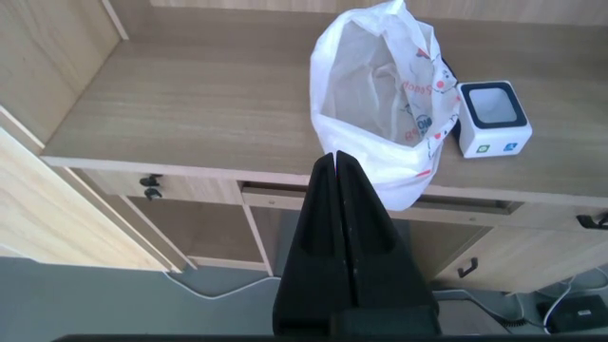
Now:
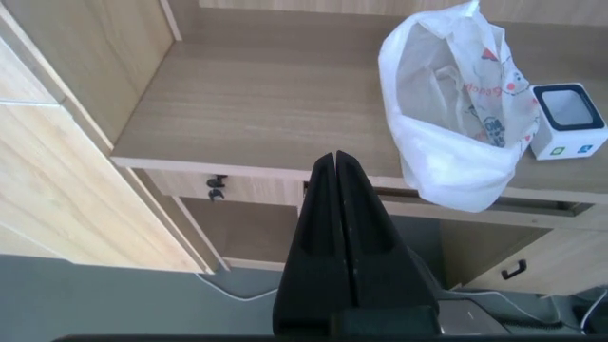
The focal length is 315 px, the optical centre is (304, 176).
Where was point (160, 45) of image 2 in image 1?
[103, 44]
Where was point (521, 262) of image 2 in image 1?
[473, 260]
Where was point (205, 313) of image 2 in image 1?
[171, 312]
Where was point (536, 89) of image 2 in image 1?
[464, 87]
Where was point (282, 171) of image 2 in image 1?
[209, 170]
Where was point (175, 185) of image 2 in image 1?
[116, 184]
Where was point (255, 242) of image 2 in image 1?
[220, 241]
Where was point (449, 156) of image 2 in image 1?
[361, 154]
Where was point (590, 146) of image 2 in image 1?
[515, 144]
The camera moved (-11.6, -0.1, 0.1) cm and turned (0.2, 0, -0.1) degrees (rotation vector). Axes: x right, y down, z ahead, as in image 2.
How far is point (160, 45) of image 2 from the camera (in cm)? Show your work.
Same point in image 1: (103, 44)
Lens distortion: small
With the camera's turn undone = (103, 44) rotated by (-0.2, 0, 0.1) degrees = (104, 45)
Shift in x = 104 - 160 = -56 px
Pixels from centre = 104 - 304 = -200 px
Depth = (focal length × move right - pixels from centre × move ahead) / shift = (315 × (-11.6) - (-200) × 0.1) / (-56) = (-3654 - (-20)) / (-56) = -3634 / (-56) = 64.9 cm
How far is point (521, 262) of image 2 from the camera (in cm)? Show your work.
Same point in image 1: (473, 260)
Lens distortion: small
With the camera's turn undone = (473, 260) rotated by (-0.2, 0, 0.1) degrees = (473, 261)
Shift in x = 473 - 521 = -48 px
Pixels from centre = 473 - 304 = 169 px
Depth = (focal length × move right - pixels from centre × move ahead) / shift = (315 × (-11.6) - 169 × 0.1) / (-48) = (-3654 - 16.9) / (-48) = -3670.9 / (-48) = 76.5 cm
